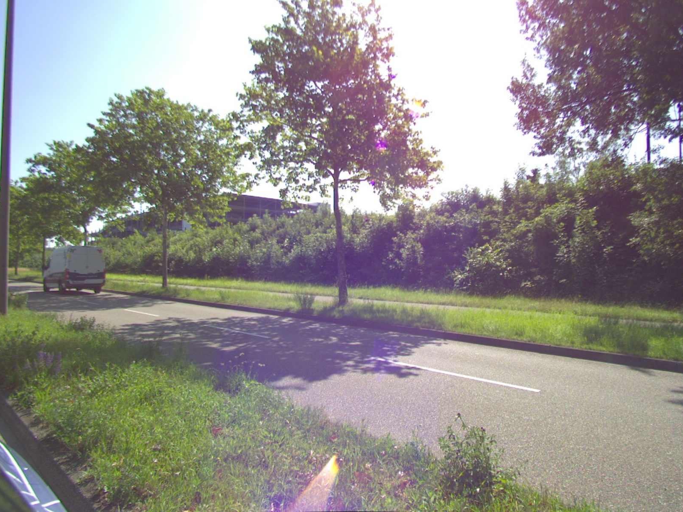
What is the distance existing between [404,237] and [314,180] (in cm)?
1420

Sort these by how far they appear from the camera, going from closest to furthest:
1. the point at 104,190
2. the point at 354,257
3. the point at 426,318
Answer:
1. the point at 426,318
2. the point at 104,190
3. the point at 354,257

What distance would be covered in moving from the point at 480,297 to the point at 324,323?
30.2 feet

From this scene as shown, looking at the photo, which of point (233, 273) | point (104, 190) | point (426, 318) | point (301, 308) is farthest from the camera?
point (233, 273)

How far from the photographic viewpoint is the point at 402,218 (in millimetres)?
32194

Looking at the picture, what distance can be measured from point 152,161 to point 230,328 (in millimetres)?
16761

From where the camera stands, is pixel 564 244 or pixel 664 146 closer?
pixel 664 146

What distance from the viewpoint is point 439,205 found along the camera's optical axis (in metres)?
30.6

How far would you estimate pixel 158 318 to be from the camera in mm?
13387

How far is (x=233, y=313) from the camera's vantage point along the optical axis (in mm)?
15307

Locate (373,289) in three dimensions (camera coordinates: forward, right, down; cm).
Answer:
(2411, 183, 187)

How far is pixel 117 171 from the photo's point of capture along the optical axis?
74.9ft

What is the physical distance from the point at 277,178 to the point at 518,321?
10667 millimetres

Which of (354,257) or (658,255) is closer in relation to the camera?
(658,255)

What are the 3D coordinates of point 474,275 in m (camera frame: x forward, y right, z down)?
(21.81, 6.89, 0.99)

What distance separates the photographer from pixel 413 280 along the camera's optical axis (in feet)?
83.5

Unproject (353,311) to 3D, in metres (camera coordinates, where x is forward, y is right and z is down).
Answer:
(13.11, 0.36, 1.65)

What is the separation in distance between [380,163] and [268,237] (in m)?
31.5

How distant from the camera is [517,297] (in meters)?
20.3

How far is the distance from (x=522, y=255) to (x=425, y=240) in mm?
7050

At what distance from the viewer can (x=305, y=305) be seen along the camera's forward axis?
1394 centimetres

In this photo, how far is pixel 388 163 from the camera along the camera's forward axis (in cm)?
1311

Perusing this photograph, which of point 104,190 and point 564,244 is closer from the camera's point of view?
point 564,244
